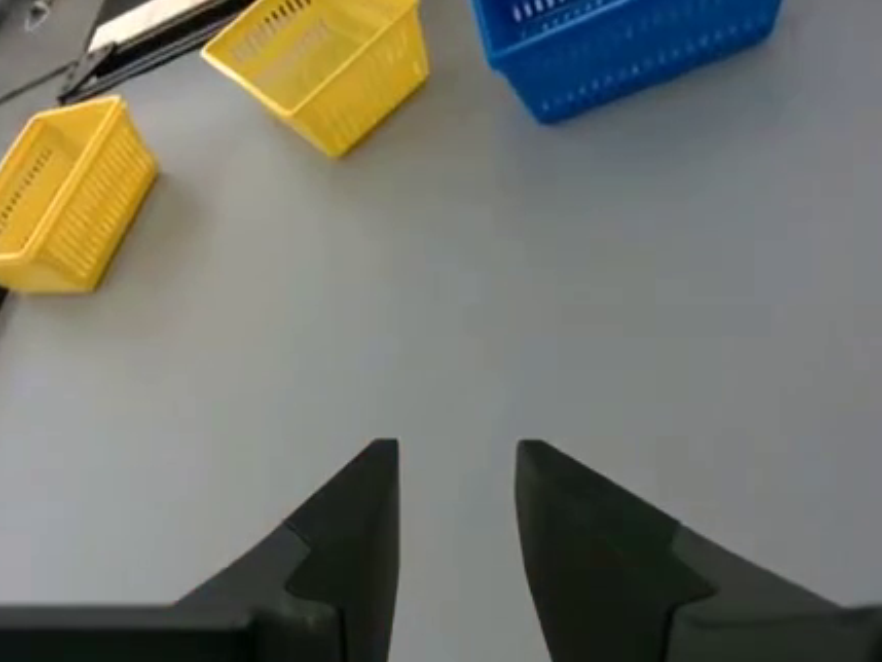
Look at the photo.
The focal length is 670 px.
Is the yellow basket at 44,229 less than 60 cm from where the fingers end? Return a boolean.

true

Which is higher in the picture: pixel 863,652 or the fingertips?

the fingertips

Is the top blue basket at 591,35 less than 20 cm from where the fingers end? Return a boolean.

false

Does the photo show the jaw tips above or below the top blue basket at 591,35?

below

